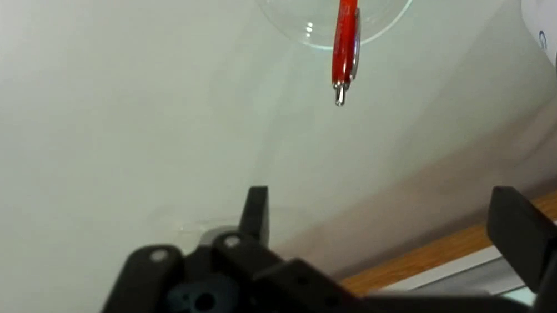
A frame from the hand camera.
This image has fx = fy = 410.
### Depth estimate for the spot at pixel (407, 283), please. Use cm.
Somewhere near 34.4 centimeters.

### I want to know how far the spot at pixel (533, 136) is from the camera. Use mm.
Roughly 350 millimeters.

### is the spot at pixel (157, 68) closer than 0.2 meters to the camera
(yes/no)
No.

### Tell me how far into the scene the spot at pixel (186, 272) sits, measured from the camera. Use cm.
The camera is 11.1 centimeters from the spot at pixel (186, 272).

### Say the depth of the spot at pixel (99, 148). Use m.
About 0.435 meters from the camera.

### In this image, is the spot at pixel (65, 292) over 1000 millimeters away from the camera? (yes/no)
No.

